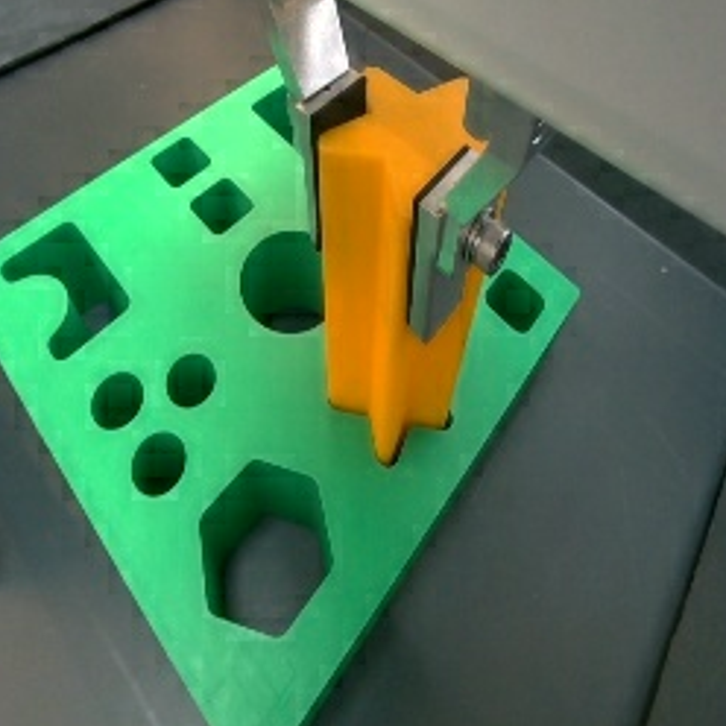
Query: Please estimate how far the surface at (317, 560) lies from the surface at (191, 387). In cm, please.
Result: 9.0 centimeters
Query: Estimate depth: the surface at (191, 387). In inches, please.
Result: 8.9 inches
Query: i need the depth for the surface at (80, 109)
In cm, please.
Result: 35.6 centimeters
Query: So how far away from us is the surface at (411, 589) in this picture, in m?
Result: 0.227 meters
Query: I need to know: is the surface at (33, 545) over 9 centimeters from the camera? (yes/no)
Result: Yes
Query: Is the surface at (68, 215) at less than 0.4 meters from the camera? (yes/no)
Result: Yes
